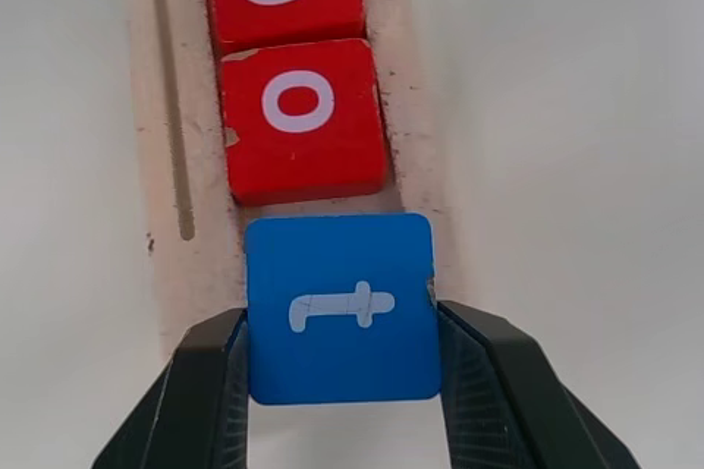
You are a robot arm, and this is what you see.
[request] What width must the gripper clear to close on the small blue square tile seen at (339, 285) (mm)? Roughly is fine. Answer in JSON.
[reply] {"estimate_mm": 30}
[request] At what distance from the camera does the small blue square tile seen at (339, 285) appear (mm)? Roughly is fine. Answer in JSON.
[reply] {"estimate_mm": 96}
